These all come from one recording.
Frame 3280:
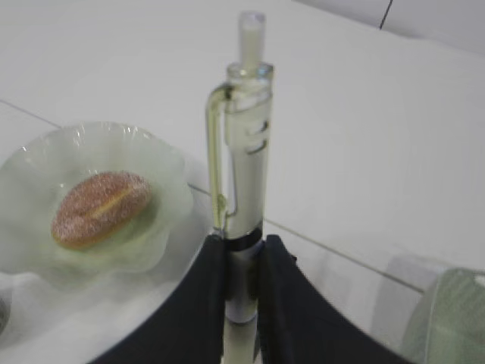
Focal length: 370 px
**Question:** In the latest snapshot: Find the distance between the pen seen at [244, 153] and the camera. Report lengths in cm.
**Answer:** 9.8 centimetres

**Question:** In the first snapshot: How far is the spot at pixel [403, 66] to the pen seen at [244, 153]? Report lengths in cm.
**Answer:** 74.6 centimetres

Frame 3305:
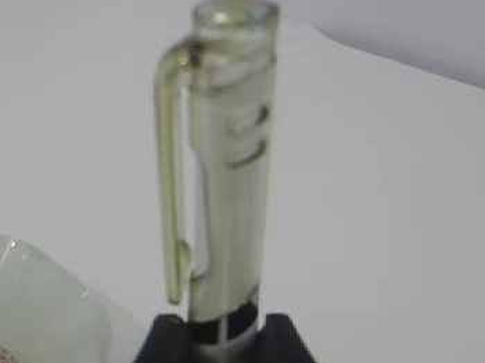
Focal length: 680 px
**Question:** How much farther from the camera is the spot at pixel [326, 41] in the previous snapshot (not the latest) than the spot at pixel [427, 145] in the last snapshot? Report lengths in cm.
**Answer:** 10.6 centimetres

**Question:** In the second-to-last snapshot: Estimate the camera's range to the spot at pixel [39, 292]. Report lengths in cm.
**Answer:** 39.4 centimetres

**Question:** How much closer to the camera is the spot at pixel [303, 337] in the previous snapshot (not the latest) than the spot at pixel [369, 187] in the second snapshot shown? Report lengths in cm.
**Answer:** 52.5 centimetres

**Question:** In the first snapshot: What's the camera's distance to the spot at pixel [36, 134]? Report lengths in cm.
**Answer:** 53.0 centimetres

